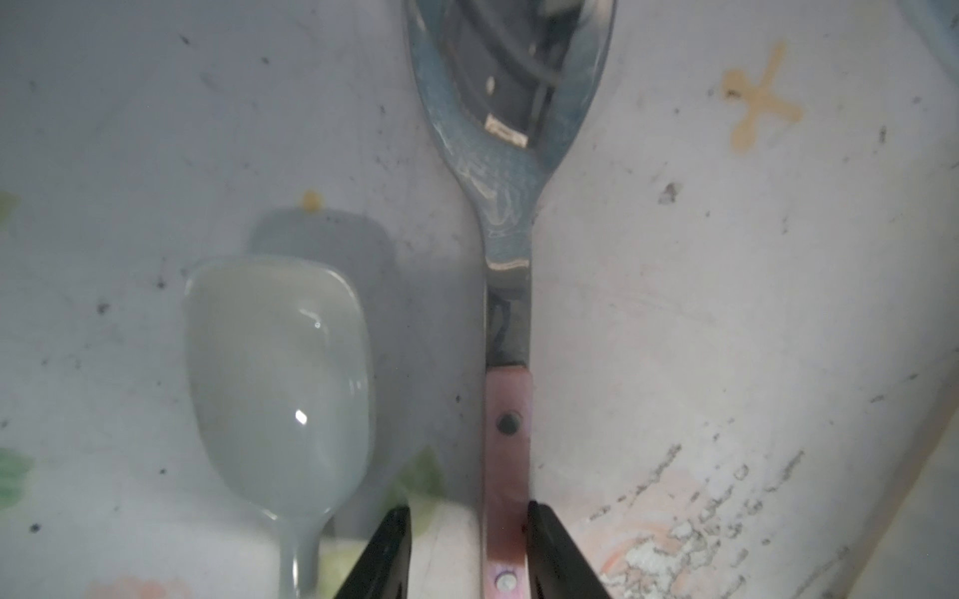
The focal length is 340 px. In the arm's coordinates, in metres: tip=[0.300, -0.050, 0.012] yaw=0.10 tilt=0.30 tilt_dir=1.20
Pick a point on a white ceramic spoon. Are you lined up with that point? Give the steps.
White ceramic spoon: at (277, 342)
Spot straight below the gripper: (469, 503)
Gap right in the image ≈ -0.042 m
Gap up in the image ≈ 0.050 m
Image right, in the arm's axes = (cos(yaw), sin(yaw)) = (cos(0.10), sin(0.10)) = (0.995, 0.100)
Image up, in the arm's axes = (-sin(yaw), cos(yaw)) = (-0.100, 0.995)
Move = gap right · image right + gap up · image up = -0.042 · (0.995, 0.100) + 0.050 · (-0.100, 0.995) = (-0.047, 0.046) m
New position = tip + move = (0.300, -0.050) + (-0.047, 0.046) = (0.253, -0.004) m
Length of the move = √((-0.047)² + 0.046²) = 0.066 m
Lined up (within 0.02 m)? 0.066 ≥ 0.02, so no
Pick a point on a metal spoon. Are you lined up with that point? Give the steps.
Metal spoon: at (501, 160)
Spot straight below the gripper: (469, 503)
Gap right in the image ≈ 0.007 m
Gap up in the image ≈ 0.086 m
Image right, in the arm's axes = (cos(yaw), sin(yaw)) = (cos(0.10), sin(0.10)) = (0.995, 0.100)
Image up, in the arm's axes = (-sin(yaw), cos(yaw)) = (-0.100, 0.995)
Move = gap right · image right + gap up · image up = 0.007 · (0.995, 0.100) + 0.086 · (-0.100, 0.995) = (-0.002, 0.086) m
New position = tip + move = (0.300, -0.050) + (-0.002, 0.086) = (0.298, 0.036) m
Length of the move = √((-0.002)² + 0.086²) = 0.086 m
Lined up (within 0.02 m)? 0.086 ≥ 0.02, so no
